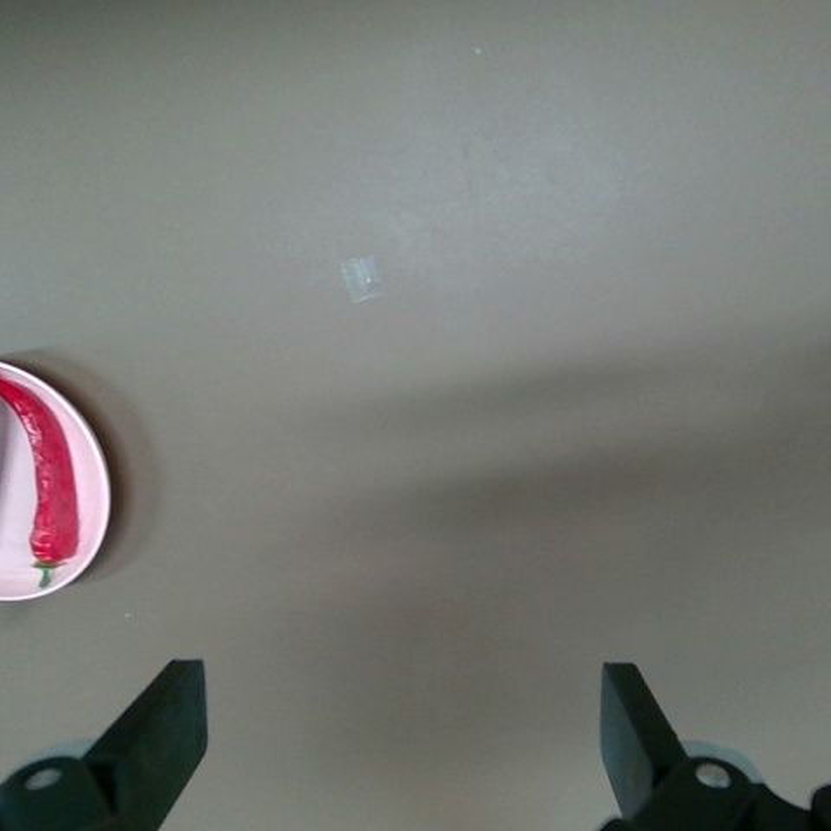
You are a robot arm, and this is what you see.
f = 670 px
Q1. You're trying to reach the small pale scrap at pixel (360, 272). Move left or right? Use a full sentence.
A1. With the gripper as reference, the small pale scrap at pixel (360, 272) sits to the left.

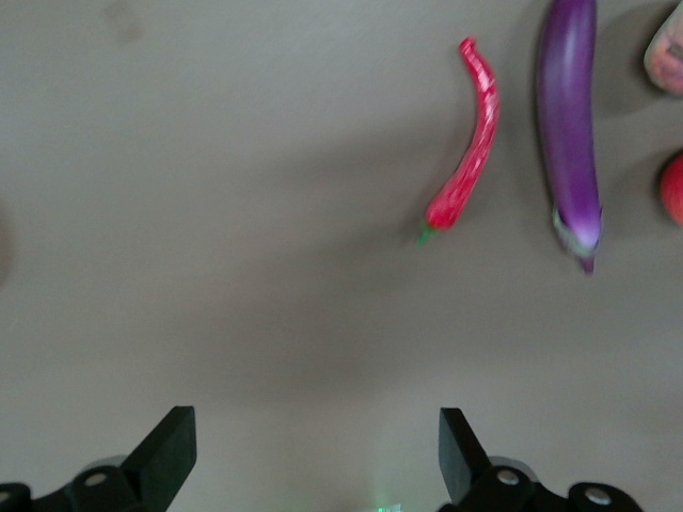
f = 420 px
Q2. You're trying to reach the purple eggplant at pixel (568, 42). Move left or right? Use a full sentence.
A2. With the gripper as reference, the purple eggplant at pixel (568, 42) sits to the right.

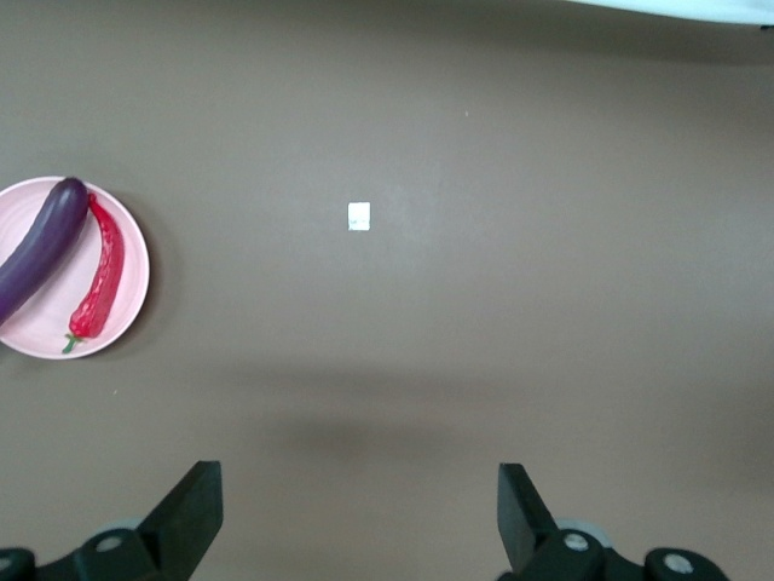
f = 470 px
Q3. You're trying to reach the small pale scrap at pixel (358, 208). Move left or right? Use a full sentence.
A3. With the gripper as reference, the small pale scrap at pixel (358, 208) sits to the left.

